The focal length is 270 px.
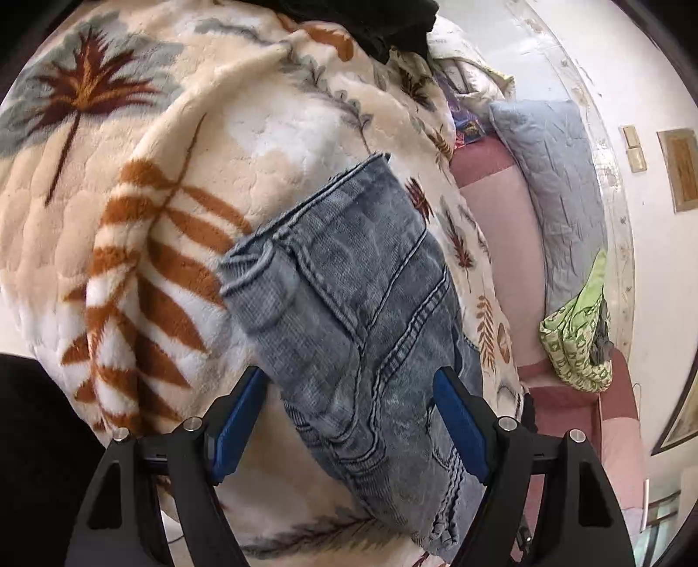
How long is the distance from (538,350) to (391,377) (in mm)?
807

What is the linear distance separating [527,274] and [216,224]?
2.456ft

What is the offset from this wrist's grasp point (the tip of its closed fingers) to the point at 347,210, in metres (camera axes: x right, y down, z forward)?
(0.000, -0.085, 0.013)

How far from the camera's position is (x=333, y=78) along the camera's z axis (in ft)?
0.673

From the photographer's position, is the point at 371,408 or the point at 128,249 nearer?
the point at 128,249

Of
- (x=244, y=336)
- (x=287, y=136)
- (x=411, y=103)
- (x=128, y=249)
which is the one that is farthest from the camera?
(x=411, y=103)

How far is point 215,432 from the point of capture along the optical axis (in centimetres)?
6.7

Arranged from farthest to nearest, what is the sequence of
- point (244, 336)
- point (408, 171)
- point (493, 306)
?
1. point (493, 306)
2. point (408, 171)
3. point (244, 336)

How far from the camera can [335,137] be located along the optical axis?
0.585 ft

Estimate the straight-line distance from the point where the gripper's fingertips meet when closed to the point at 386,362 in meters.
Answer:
0.025

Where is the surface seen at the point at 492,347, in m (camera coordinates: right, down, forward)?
(0.278, 0.091, 0.456)

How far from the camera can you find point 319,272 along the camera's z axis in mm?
117

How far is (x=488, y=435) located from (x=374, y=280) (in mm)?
99

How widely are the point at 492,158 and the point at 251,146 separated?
0.632 metres

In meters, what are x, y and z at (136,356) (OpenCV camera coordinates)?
(-0.079, 0.021, 0.076)

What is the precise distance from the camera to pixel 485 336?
43.5 cm

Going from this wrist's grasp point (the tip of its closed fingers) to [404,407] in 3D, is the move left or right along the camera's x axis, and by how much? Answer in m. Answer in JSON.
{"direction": "right", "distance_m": 0.033}

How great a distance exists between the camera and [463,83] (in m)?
0.438

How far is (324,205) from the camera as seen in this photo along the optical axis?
0.439 feet

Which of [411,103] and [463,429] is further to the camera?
[411,103]

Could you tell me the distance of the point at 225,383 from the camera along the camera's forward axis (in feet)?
0.333

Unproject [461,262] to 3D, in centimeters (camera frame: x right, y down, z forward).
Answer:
(18.1, -5.9, 39.6)

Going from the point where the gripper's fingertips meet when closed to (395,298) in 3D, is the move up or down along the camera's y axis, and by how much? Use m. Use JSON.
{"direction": "up", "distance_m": 0.035}

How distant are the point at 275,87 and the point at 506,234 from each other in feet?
2.106

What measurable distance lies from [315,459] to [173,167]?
16.0 centimetres

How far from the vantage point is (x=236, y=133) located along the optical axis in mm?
115

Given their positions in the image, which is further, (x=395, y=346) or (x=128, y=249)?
(x=395, y=346)
